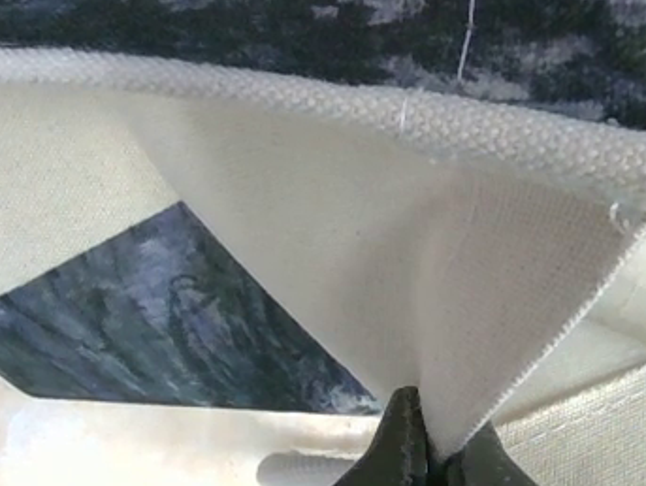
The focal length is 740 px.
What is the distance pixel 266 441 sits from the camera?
1.047ft

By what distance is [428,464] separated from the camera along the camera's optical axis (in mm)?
106

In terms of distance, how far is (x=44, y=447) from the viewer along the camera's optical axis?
0.939 feet

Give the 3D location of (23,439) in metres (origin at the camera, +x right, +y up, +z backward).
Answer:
(-0.110, -0.073, -0.284)

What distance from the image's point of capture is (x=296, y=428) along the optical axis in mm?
325

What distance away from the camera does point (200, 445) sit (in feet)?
1.012

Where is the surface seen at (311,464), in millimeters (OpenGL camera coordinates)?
(-5, -95, -315)

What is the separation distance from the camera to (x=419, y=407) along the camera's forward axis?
133 millimetres

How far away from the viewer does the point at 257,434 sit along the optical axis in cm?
31.8

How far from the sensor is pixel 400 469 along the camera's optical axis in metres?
0.101

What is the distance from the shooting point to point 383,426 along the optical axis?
0.123m
